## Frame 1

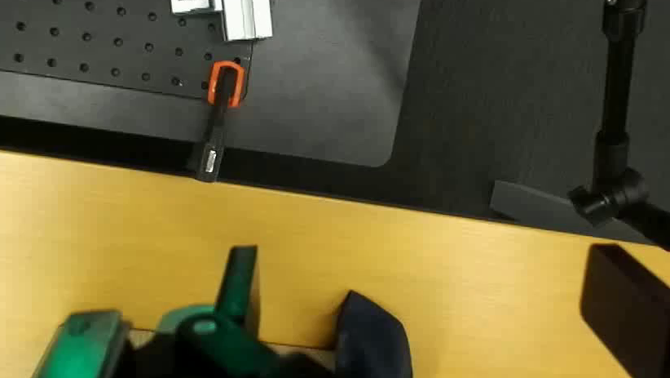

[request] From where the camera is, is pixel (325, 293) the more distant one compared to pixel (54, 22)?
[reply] Yes
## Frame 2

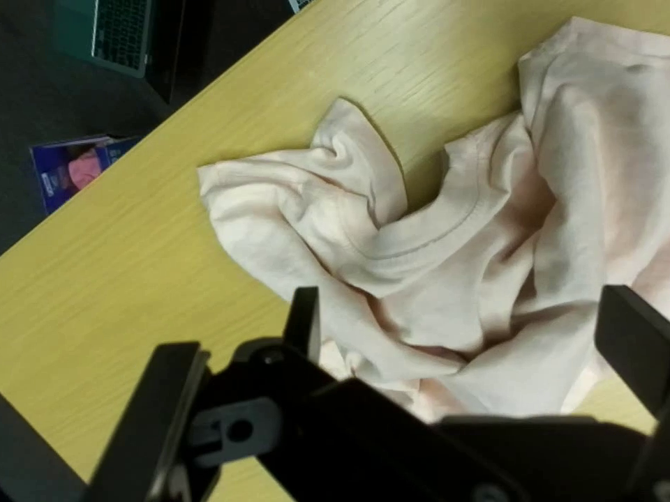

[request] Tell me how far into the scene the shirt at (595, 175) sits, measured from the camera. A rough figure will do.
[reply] 10 inches
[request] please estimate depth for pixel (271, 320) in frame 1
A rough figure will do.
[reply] 27 inches
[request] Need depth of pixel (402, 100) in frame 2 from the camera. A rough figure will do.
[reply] 12 inches
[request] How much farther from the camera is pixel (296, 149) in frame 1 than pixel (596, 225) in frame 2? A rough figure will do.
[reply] 14 inches
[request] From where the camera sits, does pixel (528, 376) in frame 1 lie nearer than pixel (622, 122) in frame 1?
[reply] No
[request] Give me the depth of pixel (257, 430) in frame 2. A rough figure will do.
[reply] 5 inches
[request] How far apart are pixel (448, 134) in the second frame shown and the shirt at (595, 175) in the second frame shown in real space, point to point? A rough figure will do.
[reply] 3 inches
